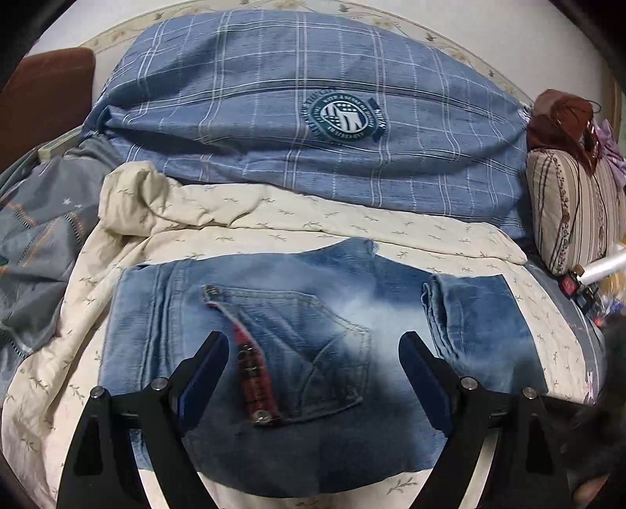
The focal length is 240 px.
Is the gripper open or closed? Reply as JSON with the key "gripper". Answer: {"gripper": "open"}
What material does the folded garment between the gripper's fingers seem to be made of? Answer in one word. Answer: Denim
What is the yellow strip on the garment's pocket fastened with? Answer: The strip on the pocket is red plaid, not yellow, and it is fastened with a metal button or snap.
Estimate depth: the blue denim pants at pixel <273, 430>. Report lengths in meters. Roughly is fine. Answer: ~0.11 m.
